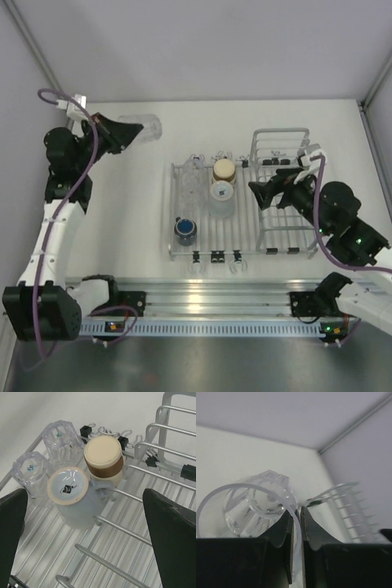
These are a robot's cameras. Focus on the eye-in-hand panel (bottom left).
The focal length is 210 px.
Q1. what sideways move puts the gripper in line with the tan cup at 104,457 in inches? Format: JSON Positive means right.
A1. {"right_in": 1.1}

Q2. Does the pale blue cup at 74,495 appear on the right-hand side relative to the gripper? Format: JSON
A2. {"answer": false}

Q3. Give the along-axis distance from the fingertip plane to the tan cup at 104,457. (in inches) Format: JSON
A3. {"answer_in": 5.9}

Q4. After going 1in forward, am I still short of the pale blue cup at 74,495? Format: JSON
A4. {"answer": true}

